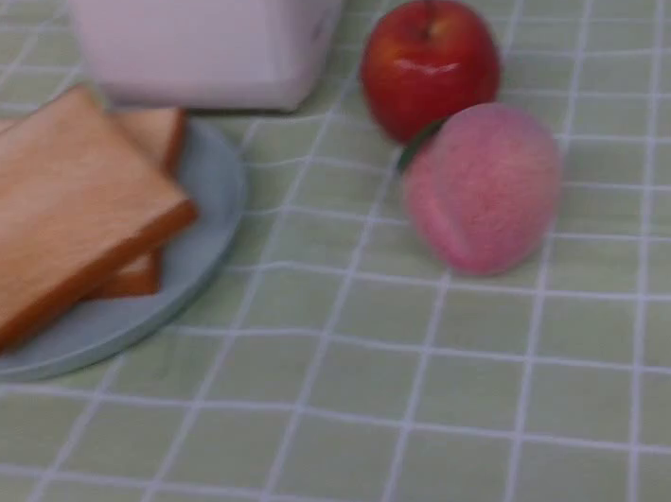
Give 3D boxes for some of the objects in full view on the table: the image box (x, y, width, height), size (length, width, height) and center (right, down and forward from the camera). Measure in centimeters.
- pink peach: [403, 103, 159, 173], [7.2, 5.2, 7.5], [7.3, -2.0, 40.7] cm

